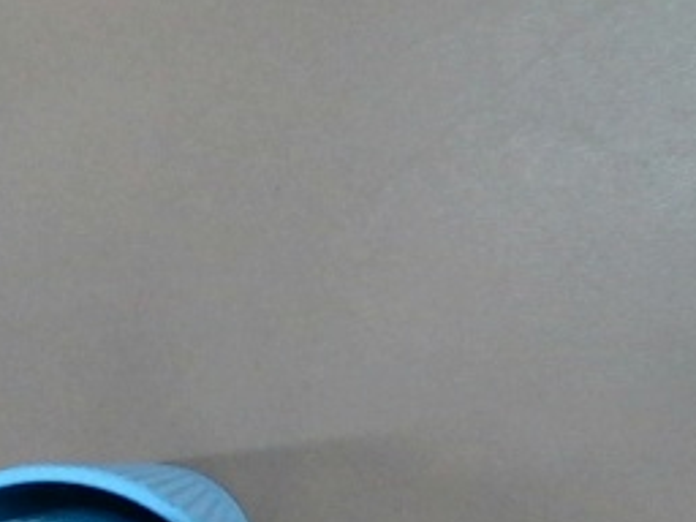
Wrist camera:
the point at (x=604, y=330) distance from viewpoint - 11.6 in.
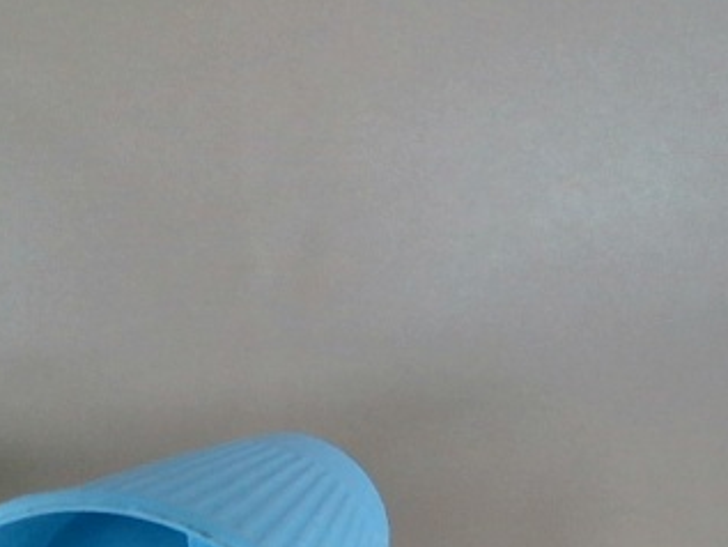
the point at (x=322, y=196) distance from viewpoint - 24.0 in.
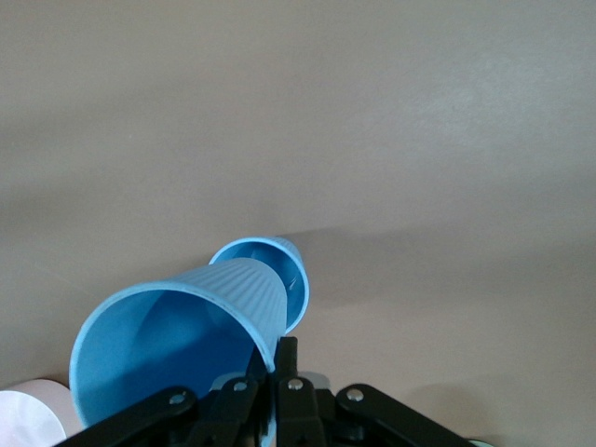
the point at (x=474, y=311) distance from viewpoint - 14.7 in.
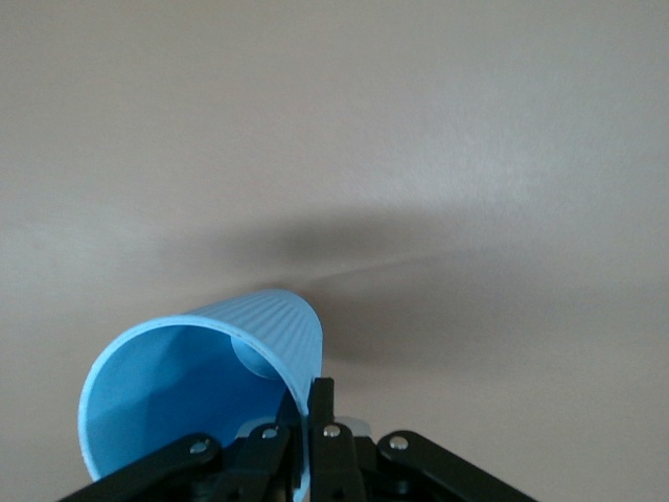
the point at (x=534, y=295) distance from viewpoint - 9.6 in.
